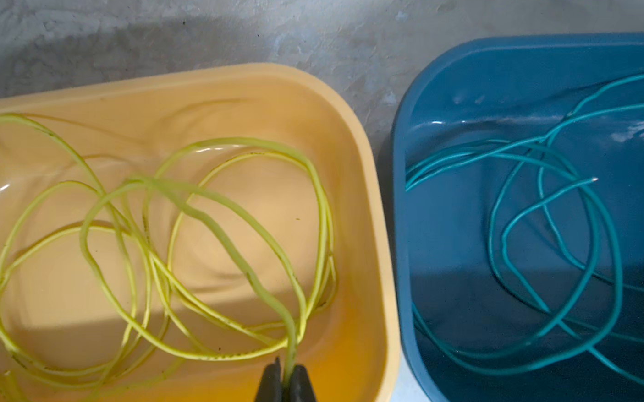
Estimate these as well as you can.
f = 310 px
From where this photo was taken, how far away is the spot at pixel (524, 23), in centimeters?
22.7 cm
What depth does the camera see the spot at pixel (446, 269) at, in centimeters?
20.1 cm
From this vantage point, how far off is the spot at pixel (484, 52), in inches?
5.8 in
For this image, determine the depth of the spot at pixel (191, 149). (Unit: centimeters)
18.5 cm
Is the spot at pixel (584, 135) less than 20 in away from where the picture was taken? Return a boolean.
true
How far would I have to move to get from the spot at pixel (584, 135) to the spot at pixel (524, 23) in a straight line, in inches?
3.1 in
